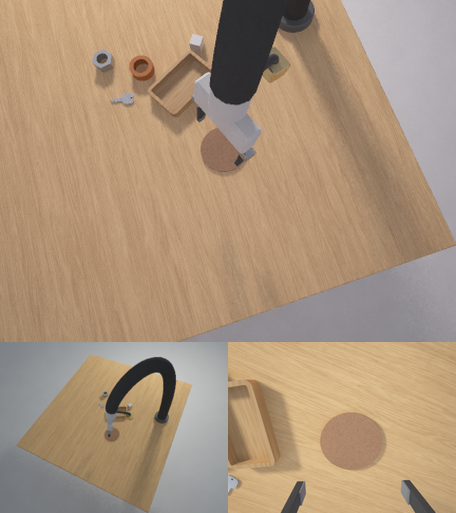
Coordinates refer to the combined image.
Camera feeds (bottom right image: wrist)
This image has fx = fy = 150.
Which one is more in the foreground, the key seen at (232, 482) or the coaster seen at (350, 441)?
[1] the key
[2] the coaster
[2] the coaster
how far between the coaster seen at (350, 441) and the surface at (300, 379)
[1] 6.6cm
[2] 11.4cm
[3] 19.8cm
[2] 11.4cm
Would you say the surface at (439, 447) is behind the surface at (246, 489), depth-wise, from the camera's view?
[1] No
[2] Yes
[1] No
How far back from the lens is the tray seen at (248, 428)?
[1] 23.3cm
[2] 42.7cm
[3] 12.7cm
[1] 23.3cm
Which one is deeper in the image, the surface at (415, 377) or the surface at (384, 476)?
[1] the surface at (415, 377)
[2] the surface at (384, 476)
[2] the surface at (384, 476)
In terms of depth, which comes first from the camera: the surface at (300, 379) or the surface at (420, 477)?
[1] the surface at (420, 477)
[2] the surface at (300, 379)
[2] the surface at (300, 379)
